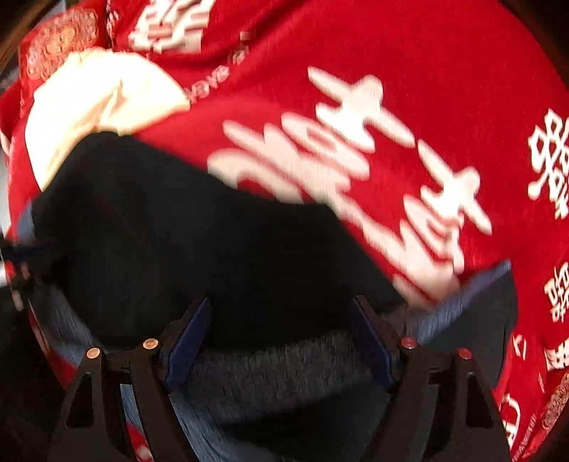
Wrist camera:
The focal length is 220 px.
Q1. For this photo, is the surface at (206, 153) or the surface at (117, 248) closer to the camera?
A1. the surface at (117, 248)

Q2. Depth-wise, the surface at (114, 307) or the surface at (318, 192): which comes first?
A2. the surface at (114, 307)

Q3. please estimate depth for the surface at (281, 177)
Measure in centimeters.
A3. 20.4 cm

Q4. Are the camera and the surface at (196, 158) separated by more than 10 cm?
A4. yes

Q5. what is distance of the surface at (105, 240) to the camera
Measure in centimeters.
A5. 12.1 cm

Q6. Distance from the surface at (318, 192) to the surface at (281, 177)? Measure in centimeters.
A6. 3.9 cm

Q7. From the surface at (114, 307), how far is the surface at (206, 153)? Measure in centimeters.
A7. 16.7 cm

